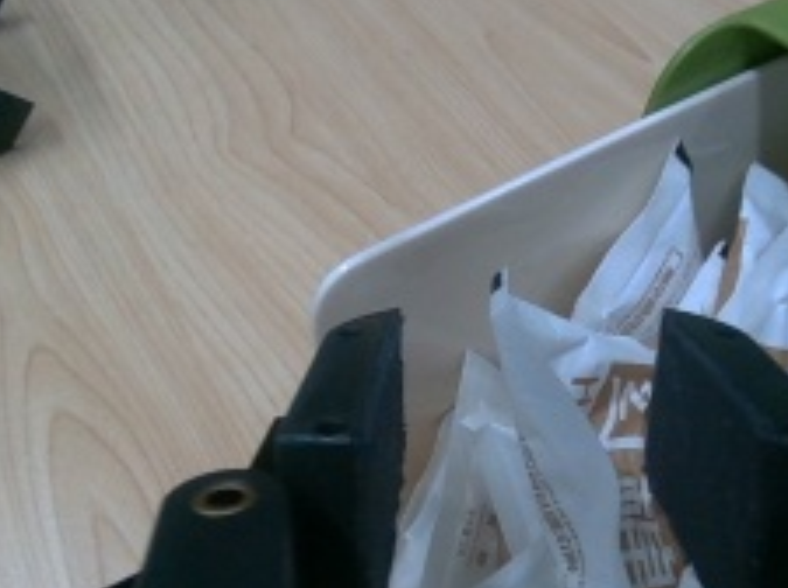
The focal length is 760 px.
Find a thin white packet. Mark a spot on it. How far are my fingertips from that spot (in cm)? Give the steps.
Where the fingertips would meet: at (514, 386), depth ≈ 11.2 cm
Thin white packet: at (653, 257), depth ≈ 14.5 cm
Ahead = object depth - fingertip depth = 14.5 - 11.2 = 3.3 cm
Right of the fingertips ≈ 2.9 cm
Down from the fingertips ≈ -2.3 cm
Total distance = √(ahead² + right² + down²) = √(3.3² + 2.9² + (-2.3)²) = 5.0 cm
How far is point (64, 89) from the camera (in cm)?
32.5
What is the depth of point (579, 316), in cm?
14.4
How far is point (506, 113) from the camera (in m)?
0.320
